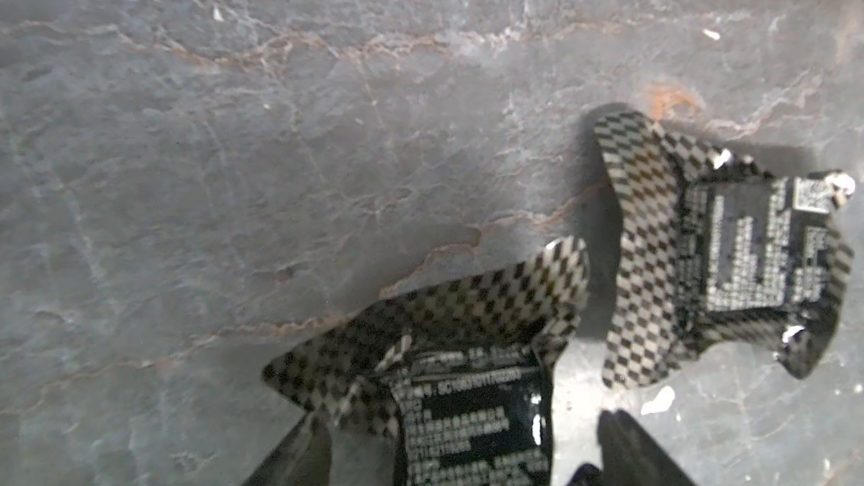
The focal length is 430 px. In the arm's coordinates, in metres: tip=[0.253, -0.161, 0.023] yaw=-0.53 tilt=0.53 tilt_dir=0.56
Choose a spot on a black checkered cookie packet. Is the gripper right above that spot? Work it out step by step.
Black checkered cookie packet: pixel (520, 303)
Spot straight below the gripper: (463, 428)
Error right in the image ≈ 0.014 m
Error up in the image ≈ 0.025 m
Image right, in the arm's axes = (cos(yaw), sin(yaw)) = (cos(-0.53), sin(-0.53)) = (0.863, -0.506)
Image up, in the arm's axes = (-sin(yaw), cos(yaw)) = (0.506, 0.863)
Move = error right × image right + error up × image up = 0.014 × (0.863, -0.506) + 0.025 × (0.506, 0.863) = (0.025, 0.014) m
Target = tip + move = (0.253, -0.161) + (0.025, 0.014) = (0.278, -0.147) m
Distance to move = √(0.025² + 0.014²) = 0.029 m
Lined up (within 0.02 m)? 0.029 ≥ 0.02, so no
